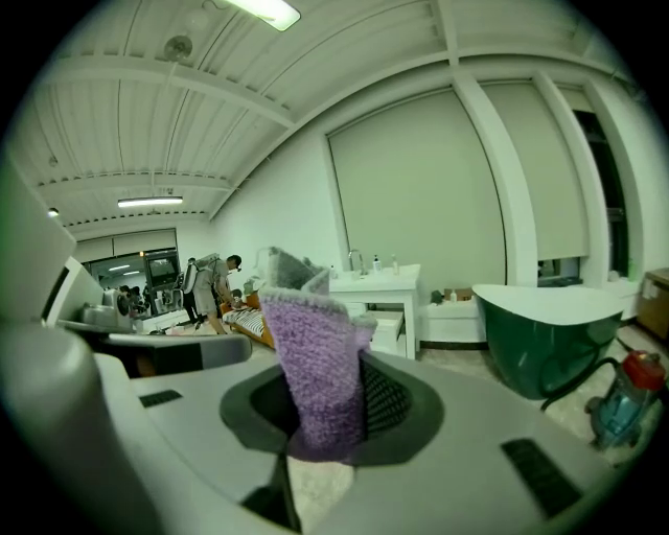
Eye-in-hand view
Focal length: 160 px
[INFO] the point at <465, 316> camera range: 3.5 ft
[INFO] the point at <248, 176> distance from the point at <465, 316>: 12.0 ft
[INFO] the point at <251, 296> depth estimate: 7.8 ft
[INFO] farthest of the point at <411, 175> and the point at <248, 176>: the point at <248, 176>
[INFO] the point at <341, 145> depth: 5.3 ft
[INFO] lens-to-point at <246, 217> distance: 8.5 ft
